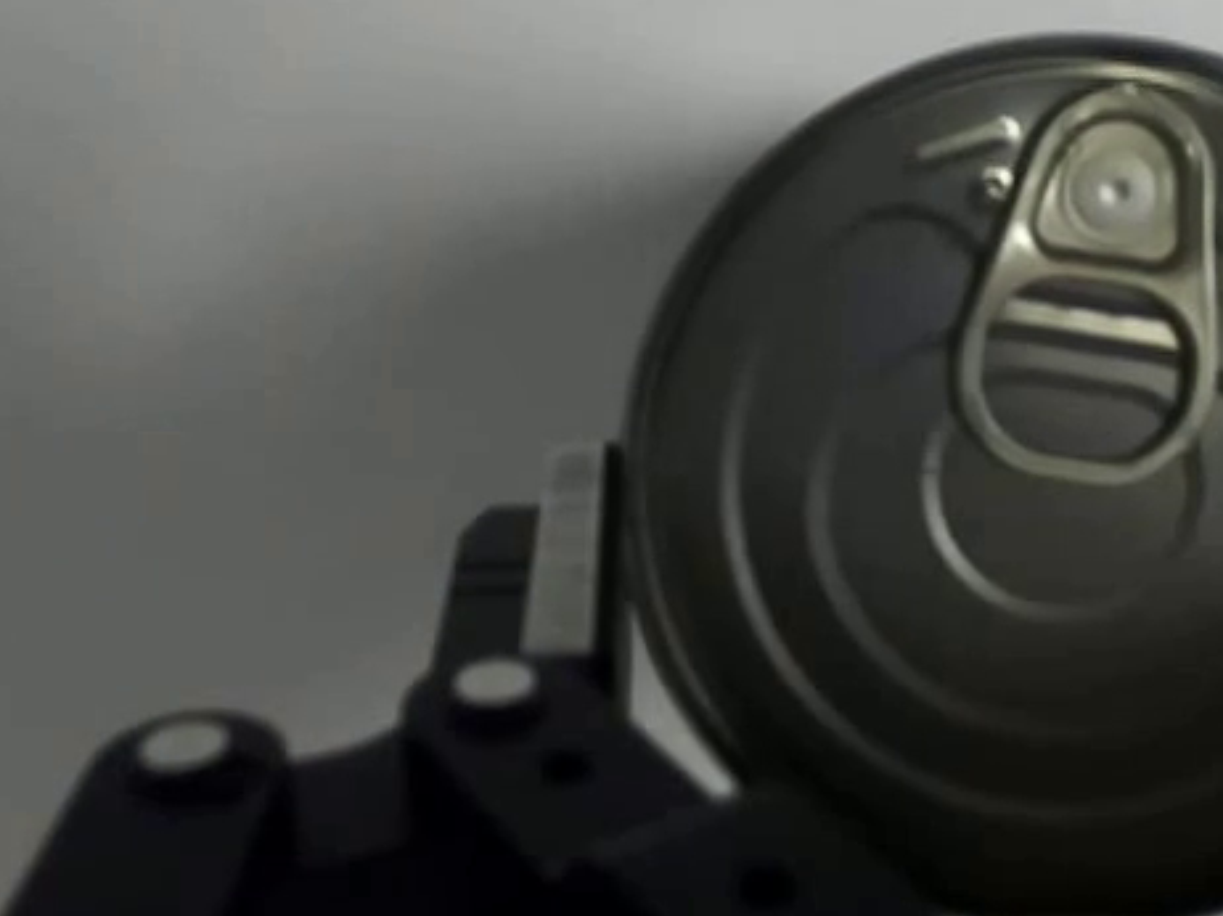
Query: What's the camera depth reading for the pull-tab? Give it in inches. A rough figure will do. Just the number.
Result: 6
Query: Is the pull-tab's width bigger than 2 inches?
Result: nope
